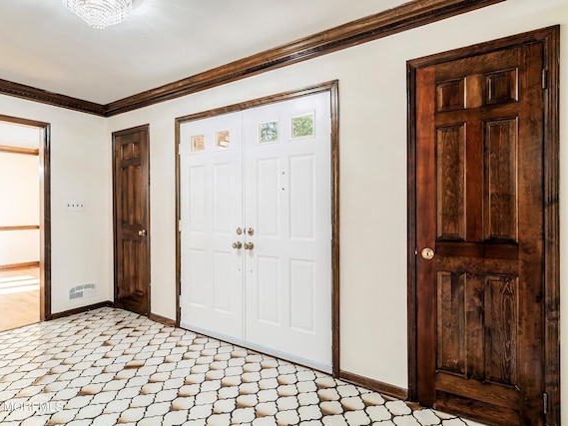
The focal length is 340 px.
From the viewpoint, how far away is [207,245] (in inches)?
133

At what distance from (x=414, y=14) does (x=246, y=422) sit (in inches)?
106

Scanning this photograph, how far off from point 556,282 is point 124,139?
432cm

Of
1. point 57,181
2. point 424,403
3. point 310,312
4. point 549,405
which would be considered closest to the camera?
point 549,405

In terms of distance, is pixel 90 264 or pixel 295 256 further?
pixel 90 264

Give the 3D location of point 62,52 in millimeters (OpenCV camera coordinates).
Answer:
(-1829, -1327, 2815)

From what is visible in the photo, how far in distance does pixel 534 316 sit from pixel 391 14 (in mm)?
1981

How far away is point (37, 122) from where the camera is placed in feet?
12.3

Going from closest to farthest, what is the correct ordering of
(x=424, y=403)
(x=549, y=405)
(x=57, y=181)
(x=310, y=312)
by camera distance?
(x=549, y=405) → (x=424, y=403) → (x=310, y=312) → (x=57, y=181)

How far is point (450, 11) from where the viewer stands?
2.05 meters

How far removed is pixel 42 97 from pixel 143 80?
4.19 feet

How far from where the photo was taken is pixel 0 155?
681cm

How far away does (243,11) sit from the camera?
2226 millimetres

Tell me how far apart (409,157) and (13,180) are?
7.99 meters

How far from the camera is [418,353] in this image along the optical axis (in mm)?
2187

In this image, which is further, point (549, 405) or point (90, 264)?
point (90, 264)

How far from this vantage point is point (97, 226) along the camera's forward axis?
4317mm

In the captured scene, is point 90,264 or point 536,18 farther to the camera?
point 90,264

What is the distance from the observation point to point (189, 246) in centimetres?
352

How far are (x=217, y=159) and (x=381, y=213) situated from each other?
1696 millimetres

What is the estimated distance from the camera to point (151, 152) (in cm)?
385

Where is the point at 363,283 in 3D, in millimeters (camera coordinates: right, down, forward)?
(562, 499, 2407)

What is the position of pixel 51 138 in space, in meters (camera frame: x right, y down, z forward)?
(-2.64, -0.85, 3.87)
